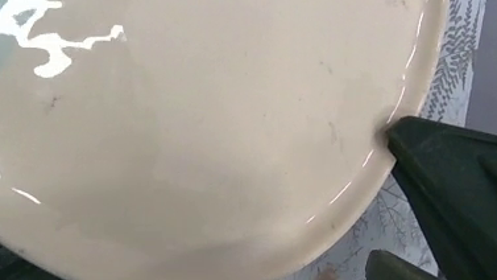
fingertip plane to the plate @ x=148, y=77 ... 3 cm
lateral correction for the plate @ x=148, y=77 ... Left
